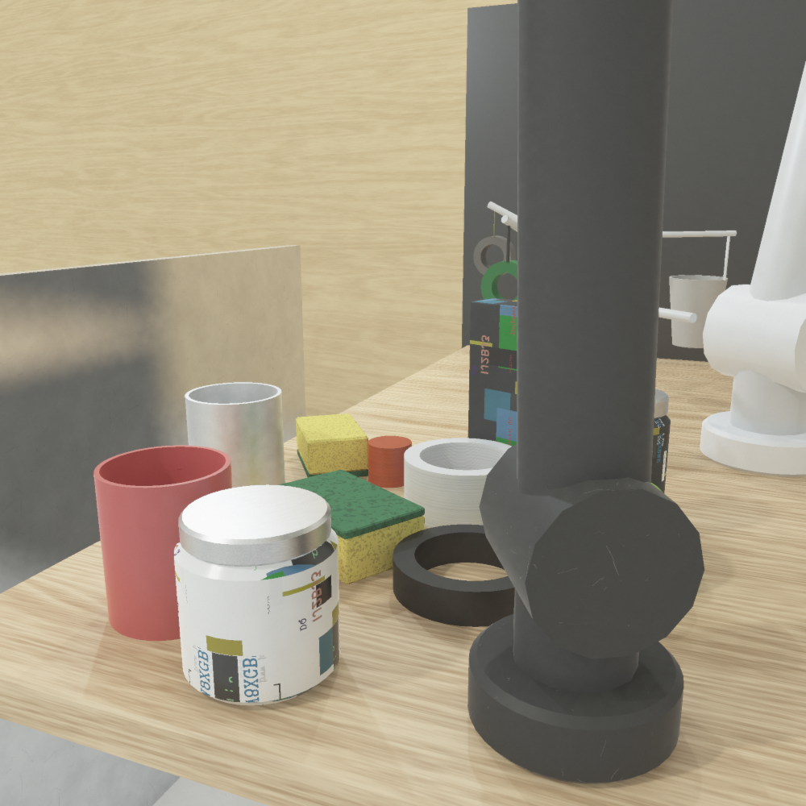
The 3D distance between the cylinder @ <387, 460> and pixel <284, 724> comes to 34.6 centimetres.
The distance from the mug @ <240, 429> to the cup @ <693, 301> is 63.0 centimetres.
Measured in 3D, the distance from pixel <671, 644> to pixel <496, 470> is 17.0 centimetres.
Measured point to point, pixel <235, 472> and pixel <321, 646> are 27.6 centimetres apart.
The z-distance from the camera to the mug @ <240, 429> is 66.3 centimetres.
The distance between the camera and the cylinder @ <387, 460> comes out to 72.6 centimetres.
